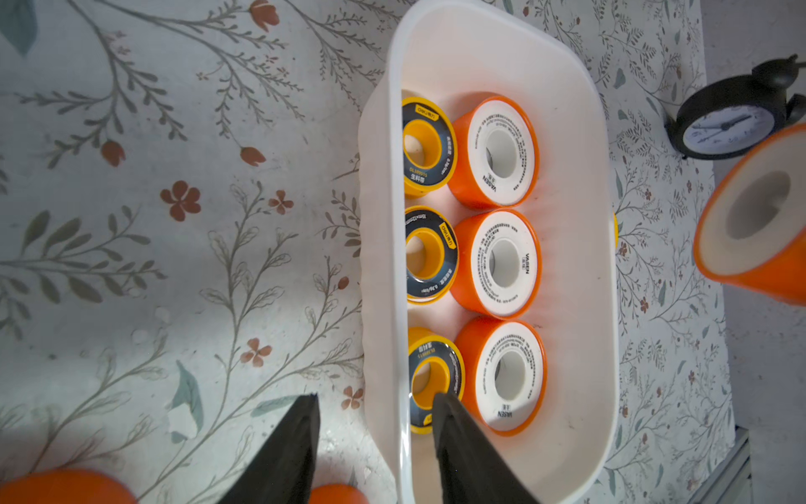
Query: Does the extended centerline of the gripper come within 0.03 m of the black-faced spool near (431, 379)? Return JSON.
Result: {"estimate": false}
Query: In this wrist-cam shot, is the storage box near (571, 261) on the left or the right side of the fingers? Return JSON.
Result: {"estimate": "right"}
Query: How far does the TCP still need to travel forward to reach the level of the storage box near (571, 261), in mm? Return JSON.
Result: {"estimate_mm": 114}
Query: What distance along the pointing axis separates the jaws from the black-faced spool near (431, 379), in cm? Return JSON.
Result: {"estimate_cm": 6.4}
